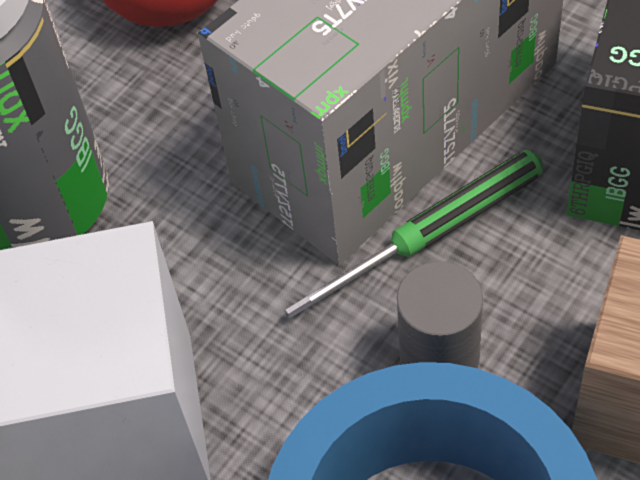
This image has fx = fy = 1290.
Which of point (175,270) and point (427,321) is at the front, depth-wise?
=> Point (427,321)
How far is it from the cylinder at (440,315) over to point (542,245) (mm)?
=> Approximately 80 mm
Work out how far point (99,405) is from the screwdriver at (442,218). [mm]
=> Approximately 164 mm
Along the camera's depth axis, how much farther is the screwdriver at (442,218) than point (99,405) (mm)?
=> Approximately 106 mm
From the camera, how far is the cylinder at (440,315) (mm)?
=> Approximately 431 mm
Work out how far point (386,149) is from the camera's viewpoint. [mm]
=> Approximately 468 mm
Which sits in front relative to the camera, point (542,245) or point (100,345)?
=> Point (100,345)
How far away does point (332,15) sit from the point where this was shot (mm)?
=> Approximately 445 mm
